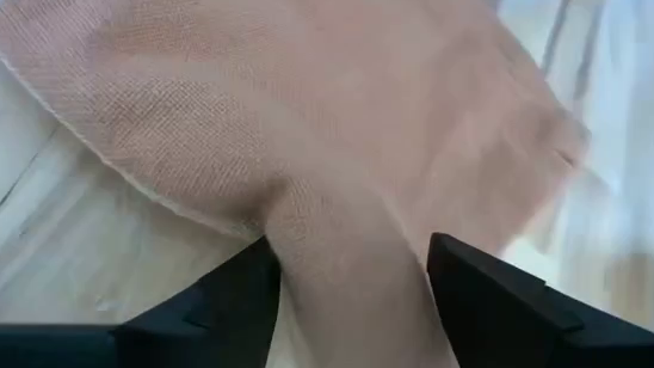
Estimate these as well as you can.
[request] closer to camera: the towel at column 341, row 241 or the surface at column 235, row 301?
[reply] The surface at column 235, row 301.
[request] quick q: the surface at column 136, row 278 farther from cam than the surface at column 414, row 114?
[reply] Nope.
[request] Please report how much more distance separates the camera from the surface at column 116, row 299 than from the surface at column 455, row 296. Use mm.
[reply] 22 millimeters.
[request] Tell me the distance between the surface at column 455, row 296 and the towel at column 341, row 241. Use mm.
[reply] 33 millimeters.
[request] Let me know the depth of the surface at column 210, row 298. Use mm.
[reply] 66 millimeters.
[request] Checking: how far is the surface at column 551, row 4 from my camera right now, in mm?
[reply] 282 millimeters.
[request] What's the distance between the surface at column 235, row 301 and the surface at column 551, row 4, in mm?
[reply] 316 millimeters.
